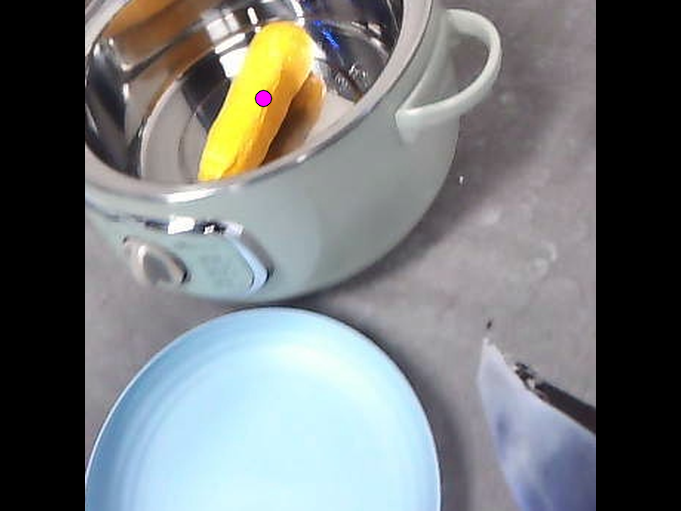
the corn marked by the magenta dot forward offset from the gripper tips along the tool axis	12 in
